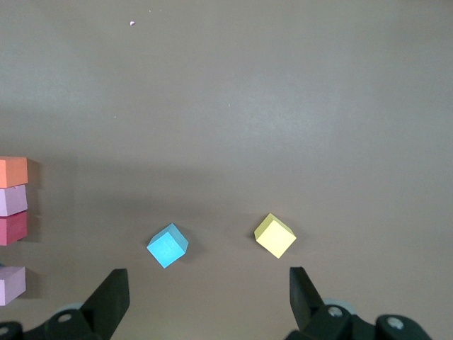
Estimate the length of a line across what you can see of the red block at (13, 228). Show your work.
Actual size ≈ 6.0 cm
Edge pixels: (13, 214), (13, 241)
Apparent size = 241 - 214 = 27 px
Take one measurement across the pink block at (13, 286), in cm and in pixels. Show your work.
Actual size ≈ 7.1 cm
Edge pixels: (13, 267), (13, 299)
Apparent size = 299 - 267 = 32 px
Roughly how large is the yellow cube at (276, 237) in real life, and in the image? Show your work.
Actual size ≈ 7.9 cm
Edge pixels: (260, 224), (288, 247)
Apparent size = sqrt((288 - 260)^2 + (247 - 224)^2) = 36 px
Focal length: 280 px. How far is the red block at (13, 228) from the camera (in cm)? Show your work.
Depth = focal length * actual size / apparent size = 280 * 6.0 / 27 = 62.2 cm
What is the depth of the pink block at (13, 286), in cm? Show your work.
Depth = focal length * actual size / apparent size = 280 * 7.1 / 32 = 62.1 cm
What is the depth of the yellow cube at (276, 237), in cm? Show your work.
Depth = focal length * actual size / apparent size = 280 * 7.9 / 36 = 61.4 cm
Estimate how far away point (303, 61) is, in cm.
58.6
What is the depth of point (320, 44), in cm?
58.1
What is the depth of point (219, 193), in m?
0.624
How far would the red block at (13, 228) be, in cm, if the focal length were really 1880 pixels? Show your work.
Depth = focal length * actual size / apparent size = 1880 * 6.0 / 27 = 417.8 cm
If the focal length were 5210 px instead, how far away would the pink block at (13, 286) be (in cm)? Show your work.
Depth = focal length * actual size / apparent size = 5210 * 7.1 / 32 = 1156.0 cm
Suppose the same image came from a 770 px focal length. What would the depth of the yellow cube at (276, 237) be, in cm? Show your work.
Depth = focal length * actual size / apparent size = 770 * 7.9 / 36 = 169.0 cm
